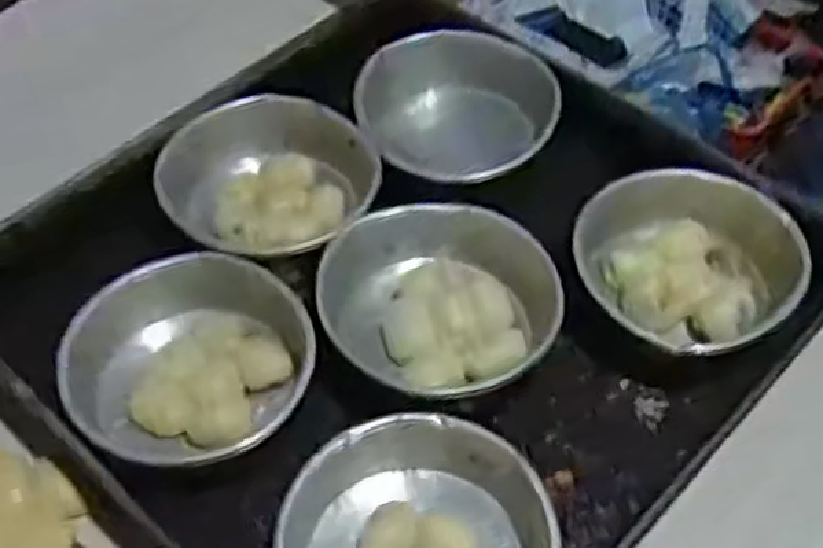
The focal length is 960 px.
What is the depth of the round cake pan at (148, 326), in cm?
61.1
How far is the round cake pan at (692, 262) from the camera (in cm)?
66.8
